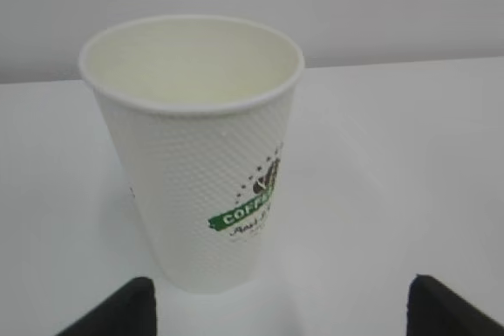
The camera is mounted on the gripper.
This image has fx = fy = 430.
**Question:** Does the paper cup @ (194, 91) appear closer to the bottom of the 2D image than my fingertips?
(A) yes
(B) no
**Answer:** B

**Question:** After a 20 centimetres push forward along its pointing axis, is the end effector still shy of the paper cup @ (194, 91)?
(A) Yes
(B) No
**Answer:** B

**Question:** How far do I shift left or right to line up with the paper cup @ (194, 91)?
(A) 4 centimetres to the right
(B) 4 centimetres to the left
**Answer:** B

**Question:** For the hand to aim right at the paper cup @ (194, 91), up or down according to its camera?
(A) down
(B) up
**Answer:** B

